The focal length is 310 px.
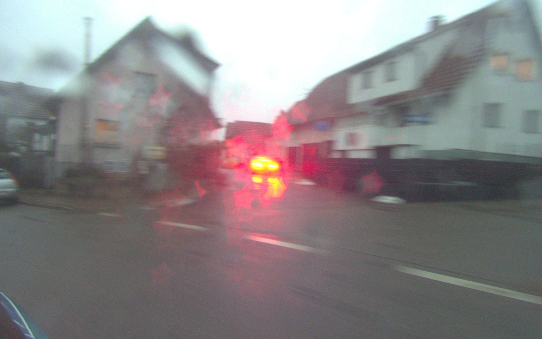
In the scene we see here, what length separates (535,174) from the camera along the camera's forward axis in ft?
37.4

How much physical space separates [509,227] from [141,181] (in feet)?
37.8

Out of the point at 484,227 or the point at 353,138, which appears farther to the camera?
the point at 353,138

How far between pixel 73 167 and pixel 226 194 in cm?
859

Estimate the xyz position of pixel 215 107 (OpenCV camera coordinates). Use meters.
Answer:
(-2.71, -2.95, 14.88)

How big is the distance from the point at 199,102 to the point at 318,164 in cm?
651

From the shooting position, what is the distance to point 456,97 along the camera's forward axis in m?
12.8

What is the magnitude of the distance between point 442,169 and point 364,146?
567 cm

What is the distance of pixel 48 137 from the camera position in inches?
940

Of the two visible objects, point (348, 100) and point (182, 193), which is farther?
point (348, 100)

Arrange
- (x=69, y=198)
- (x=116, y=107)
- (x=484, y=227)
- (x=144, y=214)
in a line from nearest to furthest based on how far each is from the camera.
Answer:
(x=484, y=227)
(x=144, y=214)
(x=69, y=198)
(x=116, y=107)

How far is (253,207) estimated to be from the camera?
9.80m

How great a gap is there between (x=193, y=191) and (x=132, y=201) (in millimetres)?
2325

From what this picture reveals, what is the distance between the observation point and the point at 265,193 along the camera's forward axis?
12737mm

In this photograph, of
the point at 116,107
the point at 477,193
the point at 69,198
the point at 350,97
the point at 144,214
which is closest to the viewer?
the point at 477,193

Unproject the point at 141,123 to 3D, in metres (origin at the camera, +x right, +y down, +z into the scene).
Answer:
(-7.04, -2.44, 16.49)

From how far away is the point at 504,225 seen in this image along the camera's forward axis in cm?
720

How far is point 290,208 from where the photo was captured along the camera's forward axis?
9690 mm

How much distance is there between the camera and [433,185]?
10.7 metres

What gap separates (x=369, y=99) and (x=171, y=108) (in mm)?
11272

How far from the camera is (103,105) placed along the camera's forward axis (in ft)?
51.1

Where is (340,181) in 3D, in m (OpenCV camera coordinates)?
(3.05, 0.52, 13.62)

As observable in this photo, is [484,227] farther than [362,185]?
No
